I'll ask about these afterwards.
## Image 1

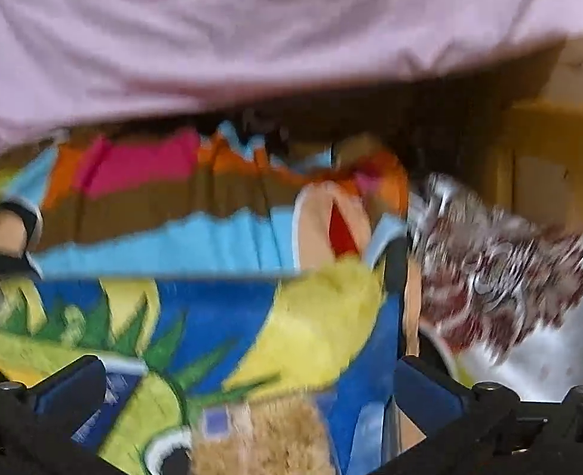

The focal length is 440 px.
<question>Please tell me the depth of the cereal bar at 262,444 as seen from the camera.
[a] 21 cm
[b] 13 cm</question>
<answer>[a] 21 cm</answer>
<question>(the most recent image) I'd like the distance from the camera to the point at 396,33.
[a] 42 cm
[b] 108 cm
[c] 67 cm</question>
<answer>[a] 42 cm</answer>
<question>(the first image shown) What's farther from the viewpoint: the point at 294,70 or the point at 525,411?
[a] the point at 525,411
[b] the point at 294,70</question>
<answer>[b] the point at 294,70</answer>
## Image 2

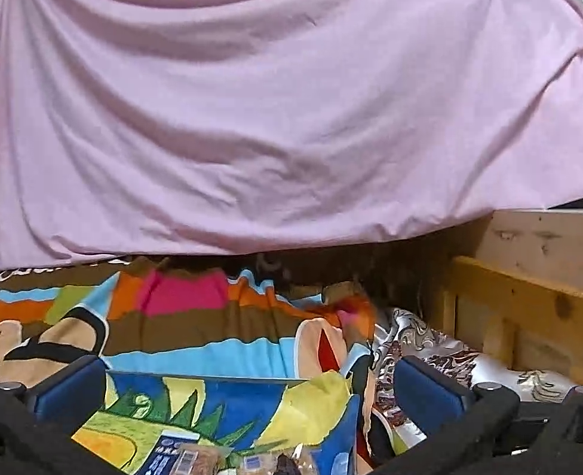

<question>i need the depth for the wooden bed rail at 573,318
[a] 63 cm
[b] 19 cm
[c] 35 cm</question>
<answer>[c] 35 cm</answer>
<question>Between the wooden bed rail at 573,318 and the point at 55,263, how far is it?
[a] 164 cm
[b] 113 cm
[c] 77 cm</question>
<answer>[c] 77 cm</answer>
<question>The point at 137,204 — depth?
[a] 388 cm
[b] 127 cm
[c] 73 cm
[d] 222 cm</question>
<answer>[c] 73 cm</answer>
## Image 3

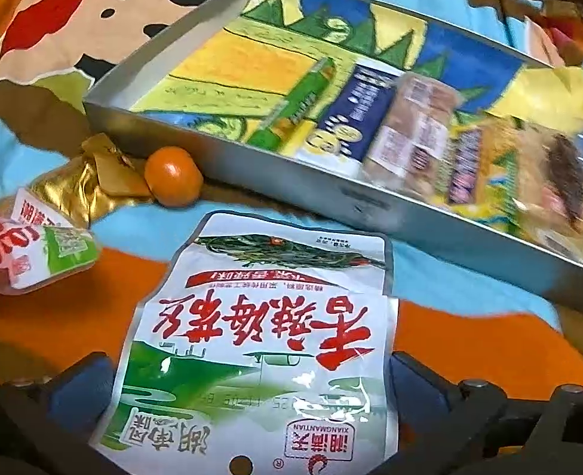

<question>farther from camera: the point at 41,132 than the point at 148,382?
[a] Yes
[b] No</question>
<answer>[a] Yes</answer>
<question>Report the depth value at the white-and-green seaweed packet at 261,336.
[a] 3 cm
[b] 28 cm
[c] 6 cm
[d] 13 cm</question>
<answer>[d] 13 cm</answer>
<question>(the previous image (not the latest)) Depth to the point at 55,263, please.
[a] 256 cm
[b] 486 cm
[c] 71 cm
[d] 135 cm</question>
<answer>[c] 71 cm</answer>
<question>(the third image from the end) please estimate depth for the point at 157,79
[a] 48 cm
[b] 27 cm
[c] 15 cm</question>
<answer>[a] 48 cm</answer>
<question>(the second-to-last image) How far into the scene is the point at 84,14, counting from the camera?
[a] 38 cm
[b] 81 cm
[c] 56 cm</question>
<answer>[b] 81 cm</answer>
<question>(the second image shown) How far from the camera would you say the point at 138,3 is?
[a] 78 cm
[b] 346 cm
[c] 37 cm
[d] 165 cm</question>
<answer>[a] 78 cm</answer>
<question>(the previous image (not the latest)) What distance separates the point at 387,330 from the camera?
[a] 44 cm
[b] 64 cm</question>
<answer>[b] 64 cm</answer>
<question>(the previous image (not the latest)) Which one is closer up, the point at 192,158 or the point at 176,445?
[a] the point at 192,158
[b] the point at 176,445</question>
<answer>[b] the point at 176,445</answer>
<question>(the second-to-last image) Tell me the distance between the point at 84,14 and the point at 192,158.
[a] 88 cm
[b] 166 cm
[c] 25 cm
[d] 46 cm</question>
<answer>[d] 46 cm</answer>
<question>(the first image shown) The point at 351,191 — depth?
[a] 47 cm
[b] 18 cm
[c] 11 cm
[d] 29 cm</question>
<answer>[a] 47 cm</answer>
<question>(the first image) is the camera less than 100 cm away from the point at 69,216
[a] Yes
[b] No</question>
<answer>[a] Yes</answer>
